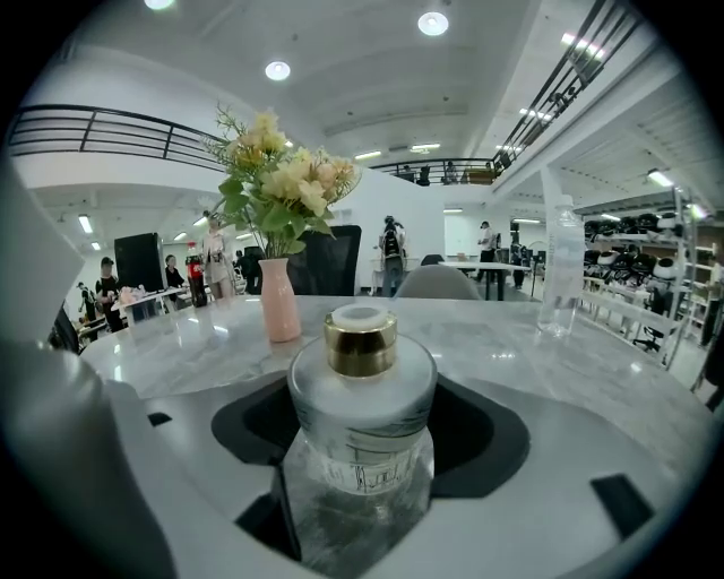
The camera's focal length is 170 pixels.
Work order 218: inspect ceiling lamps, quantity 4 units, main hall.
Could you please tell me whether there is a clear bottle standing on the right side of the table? Yes, there is.
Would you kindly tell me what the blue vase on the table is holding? The vase is pink, and it holds flowers.
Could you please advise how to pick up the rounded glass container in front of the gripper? Grip its body gently, keeping it upright.
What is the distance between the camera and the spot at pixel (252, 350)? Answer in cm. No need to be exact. 23 cm.
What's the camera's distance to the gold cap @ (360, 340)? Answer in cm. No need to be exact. 6 cm or so.
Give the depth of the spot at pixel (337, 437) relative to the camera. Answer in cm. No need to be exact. 6 cm, roughly.
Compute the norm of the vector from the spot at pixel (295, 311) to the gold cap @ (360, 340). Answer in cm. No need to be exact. Somewhere around 24 cm.
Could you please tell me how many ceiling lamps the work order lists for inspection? The work order lists 4 units for inspection.
